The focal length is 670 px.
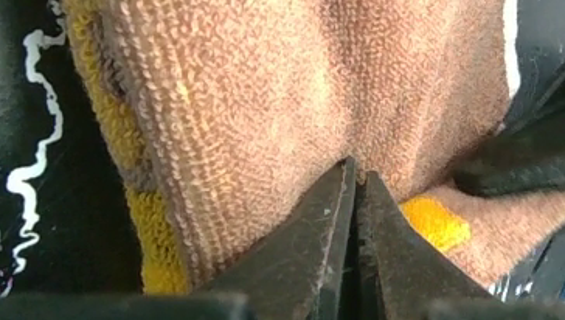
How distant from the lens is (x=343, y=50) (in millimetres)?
125

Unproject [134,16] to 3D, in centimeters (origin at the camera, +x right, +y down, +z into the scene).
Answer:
(-1.8, -1.7, 8.2)

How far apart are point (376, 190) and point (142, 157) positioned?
49 mm

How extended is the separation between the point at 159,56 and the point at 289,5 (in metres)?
0.030

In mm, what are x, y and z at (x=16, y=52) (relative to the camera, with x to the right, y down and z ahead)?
(-33, -14, 87)

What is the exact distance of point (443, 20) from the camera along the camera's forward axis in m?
0.148

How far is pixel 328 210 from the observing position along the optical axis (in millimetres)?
116

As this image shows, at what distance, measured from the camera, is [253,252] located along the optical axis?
9.8 centimetres

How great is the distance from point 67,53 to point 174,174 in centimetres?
2.2

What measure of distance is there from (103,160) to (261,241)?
0.027 metres

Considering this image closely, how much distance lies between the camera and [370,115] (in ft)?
0.450

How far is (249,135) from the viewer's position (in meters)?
0.102

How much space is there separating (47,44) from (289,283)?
0.144 feet

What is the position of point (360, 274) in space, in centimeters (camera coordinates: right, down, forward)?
(1.1, 1.6, 9.4)

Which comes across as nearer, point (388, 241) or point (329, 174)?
point (388, 241)

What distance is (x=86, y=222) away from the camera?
104 millimetres

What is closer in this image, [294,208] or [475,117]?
[294,208]

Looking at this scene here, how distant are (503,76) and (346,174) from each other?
0.240 ft

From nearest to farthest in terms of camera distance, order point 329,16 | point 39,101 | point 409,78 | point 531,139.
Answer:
point 39,101, point 329,16, point 409,78, point 531,139

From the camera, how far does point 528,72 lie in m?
0.239

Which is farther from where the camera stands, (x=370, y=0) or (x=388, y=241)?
(x=370, y=0)

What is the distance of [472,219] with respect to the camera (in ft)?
0.500

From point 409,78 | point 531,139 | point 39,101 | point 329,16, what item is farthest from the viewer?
point 531,139
